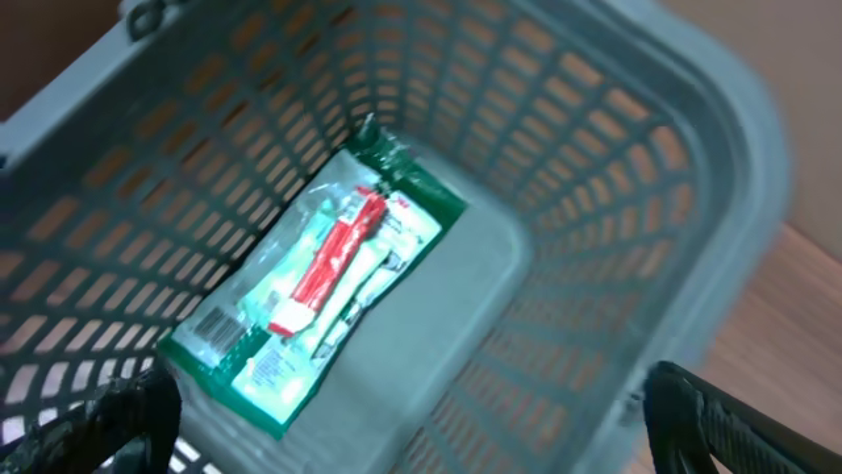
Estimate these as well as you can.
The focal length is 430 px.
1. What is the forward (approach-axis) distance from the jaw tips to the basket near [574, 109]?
21.5 cm along the approach axis.
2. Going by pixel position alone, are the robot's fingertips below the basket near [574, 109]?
Yes.
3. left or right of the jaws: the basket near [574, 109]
Pretty sure it's right.
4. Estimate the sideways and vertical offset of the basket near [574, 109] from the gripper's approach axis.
Move the gripper 9.9 cm to the right and 2.5 cm up.
